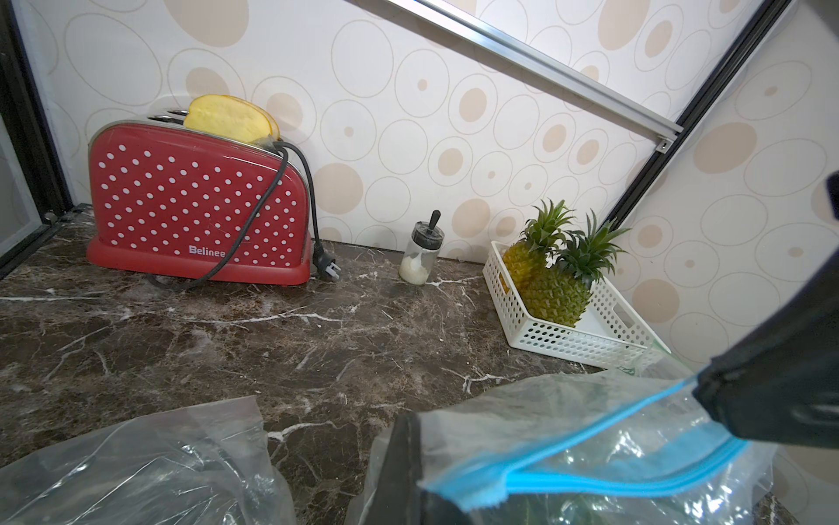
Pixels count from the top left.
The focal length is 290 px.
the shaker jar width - 6 cm
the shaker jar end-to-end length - 15 cm
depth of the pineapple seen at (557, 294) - 54 cm
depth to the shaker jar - 56 cm
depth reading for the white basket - 55 cm
